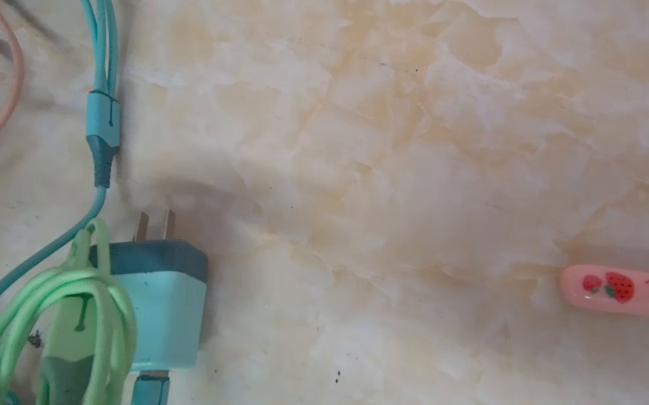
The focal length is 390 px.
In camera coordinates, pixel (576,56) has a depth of 6.7 inches.
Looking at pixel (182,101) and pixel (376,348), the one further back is pixel (182,101).
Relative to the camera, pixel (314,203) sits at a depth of 7.0 inches.
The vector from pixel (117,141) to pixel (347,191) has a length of 4.4 inches.
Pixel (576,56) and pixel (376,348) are 6.0 inches apart.
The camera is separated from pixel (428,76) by 7.1 inches.
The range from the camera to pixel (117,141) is 7.8 inches.
